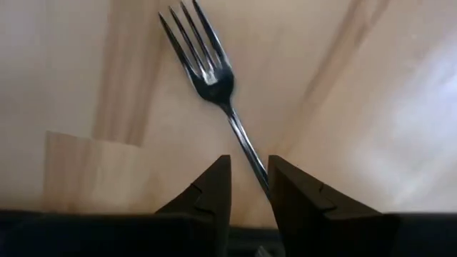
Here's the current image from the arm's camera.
[request] Robot gripper question: is the tines at (202, 46) within 0.04 metres of the fingertips in a straight line?
[reply] No
[request] Need to move the gripper away from the single fork at (211, 75) — which way sideways should it go?
[reply] right
[request] After a forward step of 0.01 metres, would the gripper's fingertips sit short of the single fork at (211, 75)?
[reply] Yes
